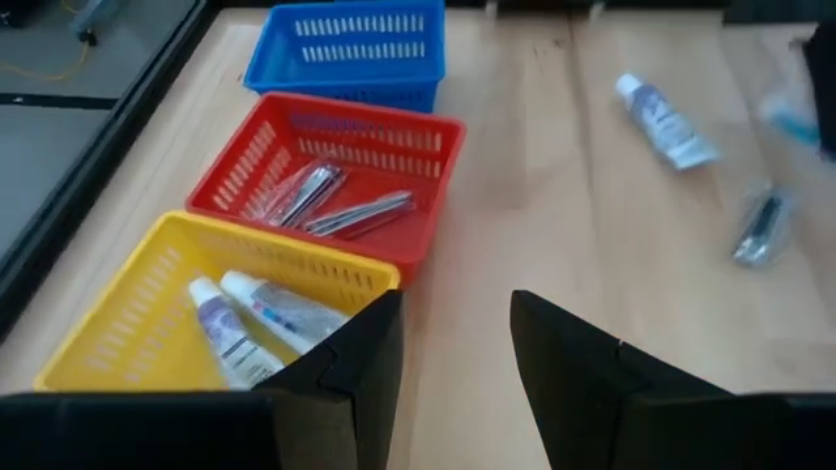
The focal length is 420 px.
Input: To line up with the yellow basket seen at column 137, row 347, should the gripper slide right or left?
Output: left
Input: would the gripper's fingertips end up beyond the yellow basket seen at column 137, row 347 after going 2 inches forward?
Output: No.
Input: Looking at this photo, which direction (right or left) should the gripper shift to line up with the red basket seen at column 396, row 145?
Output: left
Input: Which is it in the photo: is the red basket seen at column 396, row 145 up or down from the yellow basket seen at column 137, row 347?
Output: up
